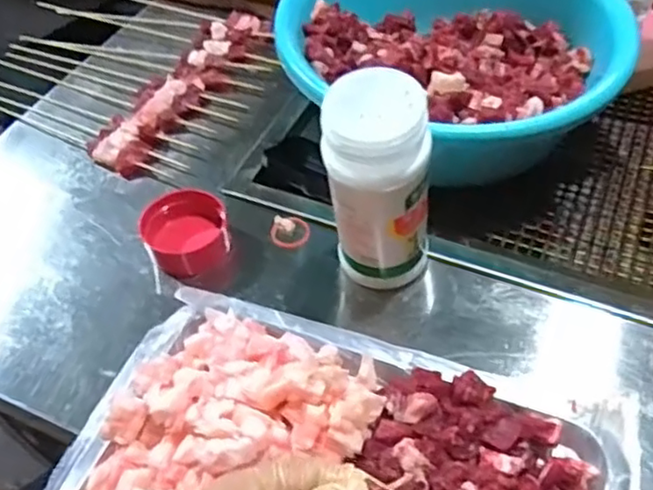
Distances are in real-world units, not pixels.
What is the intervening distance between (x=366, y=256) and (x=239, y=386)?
0.131 meters

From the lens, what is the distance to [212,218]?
1.684 ft

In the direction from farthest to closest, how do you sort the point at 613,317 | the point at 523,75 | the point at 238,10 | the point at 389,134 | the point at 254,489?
1. the point at 238,10
2. the point at 523,75
3. the point at 613,317
4. the point at 389,134
5. the point at 254,489

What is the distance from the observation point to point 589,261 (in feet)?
2.066

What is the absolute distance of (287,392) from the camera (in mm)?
381

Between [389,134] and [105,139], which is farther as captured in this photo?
[105,139]

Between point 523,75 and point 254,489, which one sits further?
point 523,75

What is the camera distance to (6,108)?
0.722 metres

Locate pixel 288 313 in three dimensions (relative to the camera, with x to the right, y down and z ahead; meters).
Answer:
(-0.027, 0.049, 0.451)

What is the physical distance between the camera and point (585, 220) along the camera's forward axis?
0.655 metres

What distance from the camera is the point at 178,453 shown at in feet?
1.212

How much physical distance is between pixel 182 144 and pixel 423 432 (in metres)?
0.352

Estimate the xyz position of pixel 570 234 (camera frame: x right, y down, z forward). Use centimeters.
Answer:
(24.8, -1.0, 64.9)

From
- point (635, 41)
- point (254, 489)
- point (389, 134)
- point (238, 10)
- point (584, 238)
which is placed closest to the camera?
point (254, 489)

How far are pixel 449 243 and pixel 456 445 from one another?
0.169m

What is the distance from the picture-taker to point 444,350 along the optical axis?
449 millimetres

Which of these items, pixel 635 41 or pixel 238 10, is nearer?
pixel 635 41

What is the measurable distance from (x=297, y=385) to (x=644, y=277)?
395 millimetres

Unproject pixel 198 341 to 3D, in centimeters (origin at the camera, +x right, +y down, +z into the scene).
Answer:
(-8.7, 6.6, 43.8)

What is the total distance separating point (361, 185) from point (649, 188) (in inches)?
17.36

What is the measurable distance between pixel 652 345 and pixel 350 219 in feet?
0.719

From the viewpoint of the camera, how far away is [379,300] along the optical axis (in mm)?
477

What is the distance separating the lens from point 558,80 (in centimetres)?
56.6
